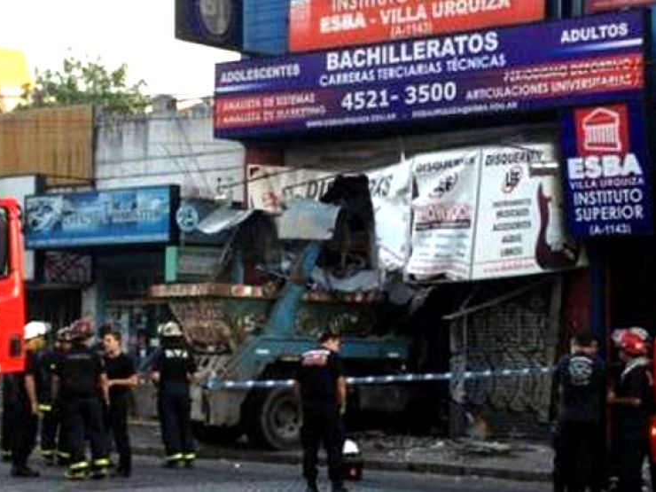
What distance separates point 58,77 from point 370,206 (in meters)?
25.2

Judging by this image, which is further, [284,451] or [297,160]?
[297,160]

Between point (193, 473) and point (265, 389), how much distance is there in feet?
11.3

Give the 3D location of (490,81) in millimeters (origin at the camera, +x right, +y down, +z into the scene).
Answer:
(2365, -2398, 21682)

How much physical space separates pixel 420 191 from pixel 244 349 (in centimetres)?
367

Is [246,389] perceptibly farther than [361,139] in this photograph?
No

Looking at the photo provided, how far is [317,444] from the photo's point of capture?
1448cm

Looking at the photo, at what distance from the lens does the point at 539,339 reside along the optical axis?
71.0 feet

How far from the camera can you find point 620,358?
15.5m

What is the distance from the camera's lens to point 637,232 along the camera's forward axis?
20073 millimetres

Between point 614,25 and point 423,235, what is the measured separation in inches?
157

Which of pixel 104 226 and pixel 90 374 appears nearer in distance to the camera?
pixel 90 374

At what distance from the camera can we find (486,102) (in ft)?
71.4

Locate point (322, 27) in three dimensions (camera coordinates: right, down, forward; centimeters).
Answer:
(-10, -364, 2493)

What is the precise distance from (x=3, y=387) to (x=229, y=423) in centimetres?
363

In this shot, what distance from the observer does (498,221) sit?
68.3 feet

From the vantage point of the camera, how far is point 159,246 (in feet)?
85.2

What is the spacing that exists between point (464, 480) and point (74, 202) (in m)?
11.9

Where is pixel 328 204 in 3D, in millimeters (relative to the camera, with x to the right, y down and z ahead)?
(7, -611, 21894)

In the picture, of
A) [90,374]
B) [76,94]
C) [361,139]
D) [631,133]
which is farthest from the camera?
[76,94]

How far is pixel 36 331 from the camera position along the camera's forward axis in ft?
57.8

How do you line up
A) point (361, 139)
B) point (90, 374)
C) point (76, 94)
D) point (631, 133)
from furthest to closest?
point (76, 94), point (361, 139), point (631, 133), point (90, 374)

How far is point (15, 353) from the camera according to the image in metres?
10.7
